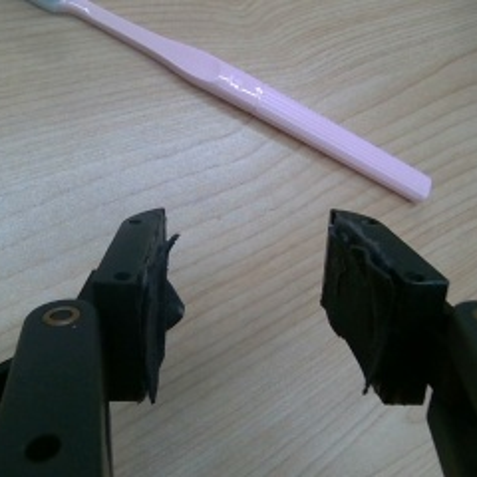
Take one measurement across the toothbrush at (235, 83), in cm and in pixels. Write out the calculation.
Actual size ≈ 1.2 cm
Edge pixels: (227, 100), (241, 72)
Size in the image = sqrt((241 - 227)^2 + (100 - 72)^2) = 31 px
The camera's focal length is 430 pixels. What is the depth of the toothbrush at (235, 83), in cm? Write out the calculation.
Depth = focal length * actual size / size in the image = 430 * 1.2 / 31 = 16.6 cm
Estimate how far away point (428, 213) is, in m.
0.185
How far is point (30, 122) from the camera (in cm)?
13.5
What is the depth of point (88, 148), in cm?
13.9
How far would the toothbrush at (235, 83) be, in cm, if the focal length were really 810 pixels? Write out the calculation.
Depth = focal length * actual size / size in the image = 810 * 1.2 / 31 = 31.4 cm
